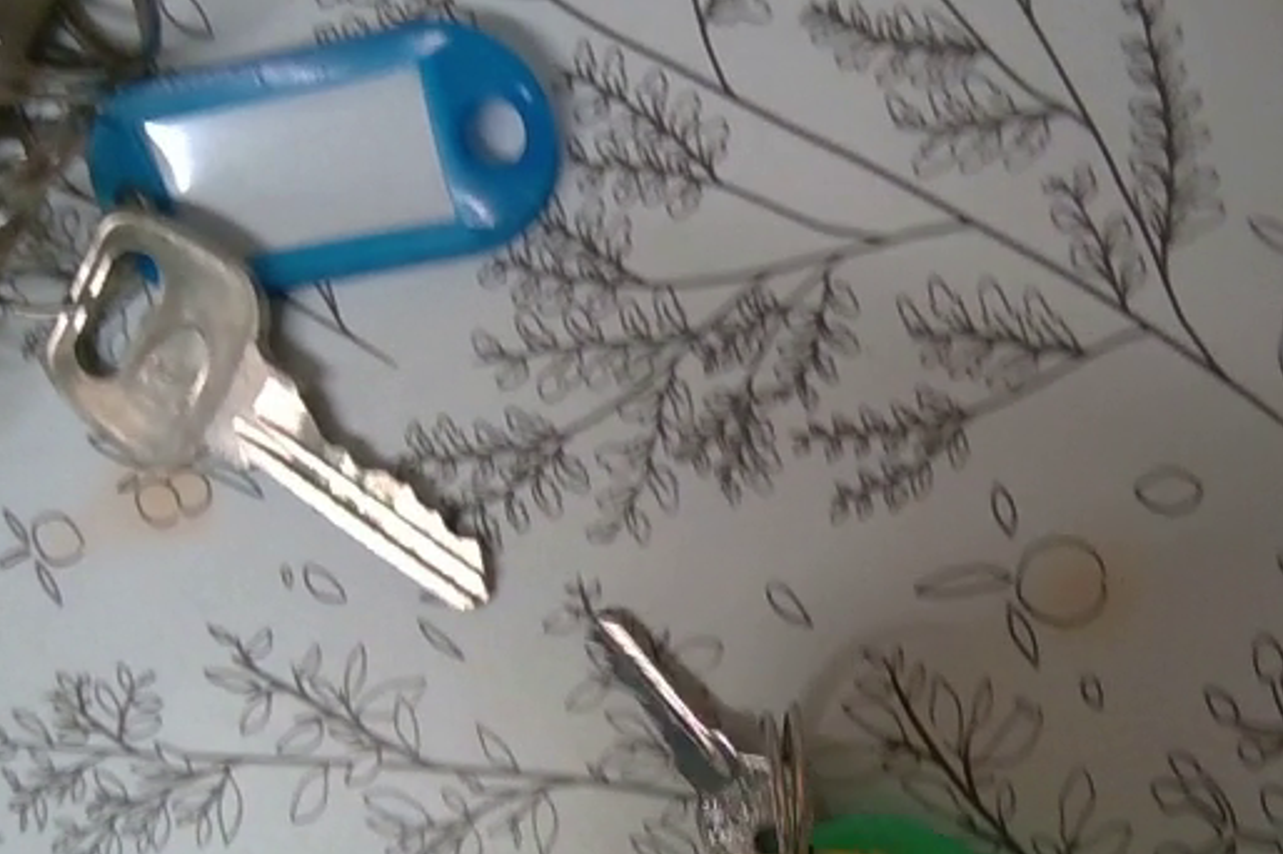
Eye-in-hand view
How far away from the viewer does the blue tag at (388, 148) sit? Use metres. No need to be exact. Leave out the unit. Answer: 0.10
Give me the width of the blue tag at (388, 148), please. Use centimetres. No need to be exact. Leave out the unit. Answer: 2
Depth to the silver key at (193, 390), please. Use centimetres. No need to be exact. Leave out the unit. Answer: 10
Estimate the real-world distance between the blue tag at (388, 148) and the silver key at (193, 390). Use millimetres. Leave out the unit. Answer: 33
